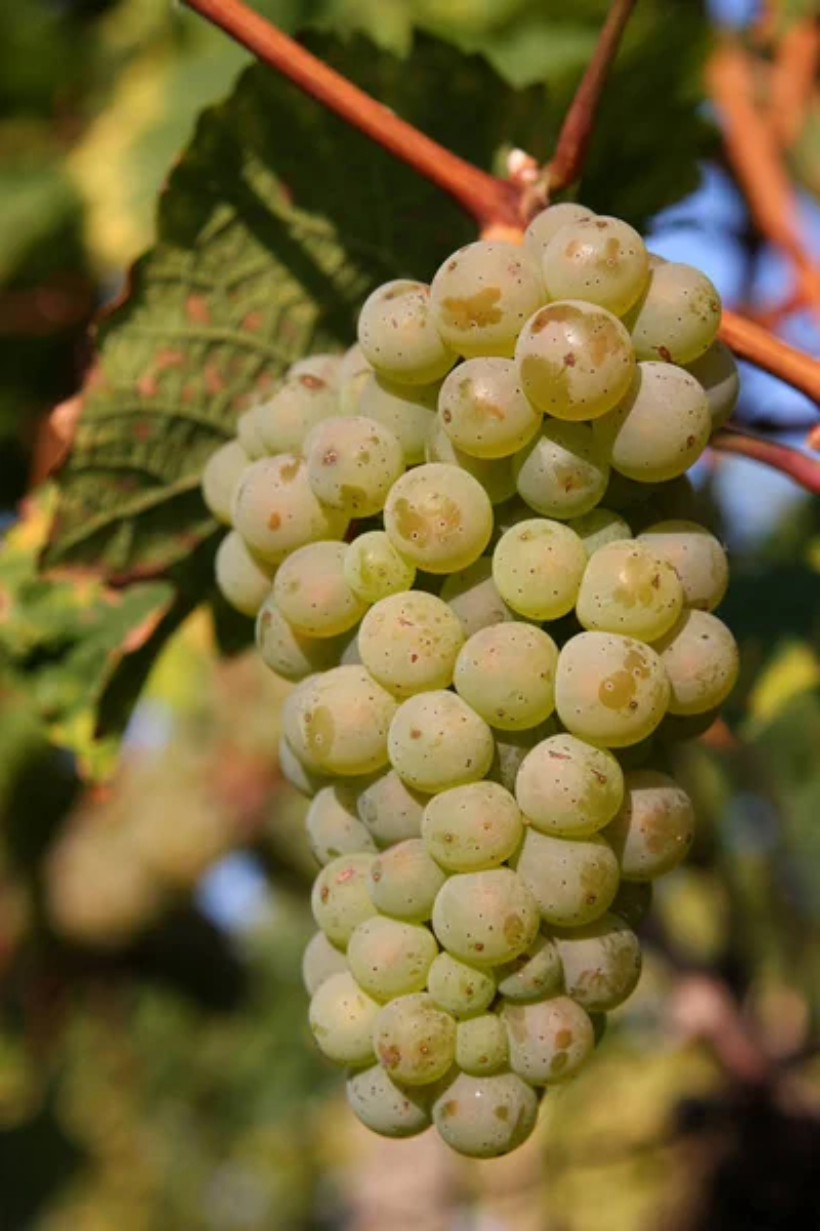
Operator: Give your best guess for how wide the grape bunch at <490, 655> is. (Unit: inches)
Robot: 2.7 inches
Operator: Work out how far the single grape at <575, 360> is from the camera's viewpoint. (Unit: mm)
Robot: 253 millimeters
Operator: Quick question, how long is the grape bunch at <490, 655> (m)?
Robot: 0.122 meters
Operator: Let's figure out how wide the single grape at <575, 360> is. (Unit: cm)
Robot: 1.5 centimeters
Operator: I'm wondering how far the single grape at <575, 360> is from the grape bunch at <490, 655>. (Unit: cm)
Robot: 3.9 centimeters
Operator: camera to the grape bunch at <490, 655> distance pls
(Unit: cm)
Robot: 26.0 centimeters
